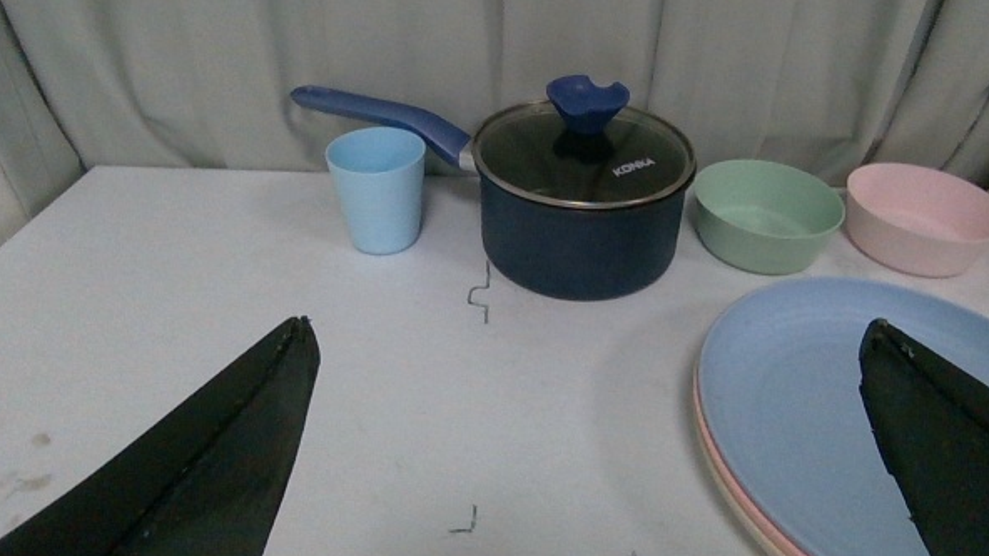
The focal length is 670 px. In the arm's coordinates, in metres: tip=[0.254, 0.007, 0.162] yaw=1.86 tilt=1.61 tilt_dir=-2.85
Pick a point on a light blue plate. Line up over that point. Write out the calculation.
Light blue plate: pixel (779, 356)
Spot straight below the gripper: below the image
Gap right in the image ≈ 0.176 m
Gap up in the image ≈ 0.259 m
Image right, in the arm's axes = (cos(yaw), sin(yaw)) = (cos(1.86), sin(1.86)) = (-0.285, 0.958)
Image up, in the arm's axes = (-sin(yaw), cos(yaw)) = (-0.958, -0.285)
Move = gap right × image right + gap up × image up = 0.176 × (-0.285, 0.958) + 0.259 × (-0.958, -0.285) = (-0.298, 0.095) m
Goal = tip + move = (0.254, 0.007) + (-0.298, 0.095) = (-0.044, 0.102) m
Distance to move = √((-0.298)² + 0.095²) = 0.313 m
Lined up already (within 0.02 m)? 0.313 ≥ 0.02, so no
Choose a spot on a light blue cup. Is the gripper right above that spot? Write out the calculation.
Light blue cup: pixel (365, 186)
Spot straight below the gripper: below the image
Gap right in the image ≈ -0.113 m
Gap up in the image ≈ 0.359 m
Image right, in the arm's axes = (cos(yaw), sin(yaw)) = (cos(1.86), sin(1.86)) = (-0.285, 0.958)
Image up, in the arm's axes = (-sin(yaw), cos(yaw)) = (-0.958, -0.285)
Move = gap right × image right + gap up × image up = -0.113 × (-0.285, 0.958) + 0.359 × (-0.958, -0.285) = (-0.312, -0.211) m
Goal = tip + move = (0.254, 0.007) + (-0.312, -0.211) = (-0.058, -0.204) m
Distance to move = √((-0.312)² + (-0.211)²) = 0.377 m
Lined up (within 0.02 m)? 0.377 ≥ 0.02, so no
